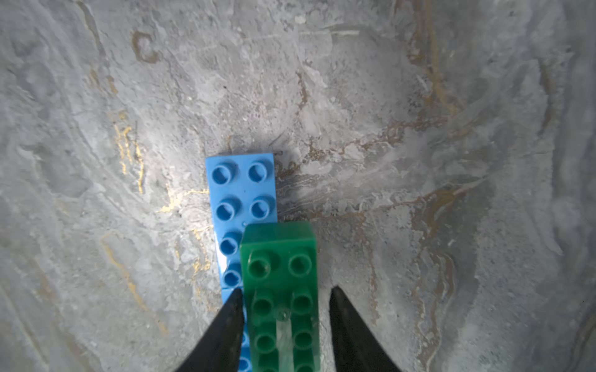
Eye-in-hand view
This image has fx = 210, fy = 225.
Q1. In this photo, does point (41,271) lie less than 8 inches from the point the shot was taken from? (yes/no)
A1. Yes

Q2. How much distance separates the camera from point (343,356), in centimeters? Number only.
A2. 7.9

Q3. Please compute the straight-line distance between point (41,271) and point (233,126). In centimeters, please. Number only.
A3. 13.2

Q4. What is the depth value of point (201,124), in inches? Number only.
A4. 4.3

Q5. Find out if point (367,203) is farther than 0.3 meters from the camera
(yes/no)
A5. No

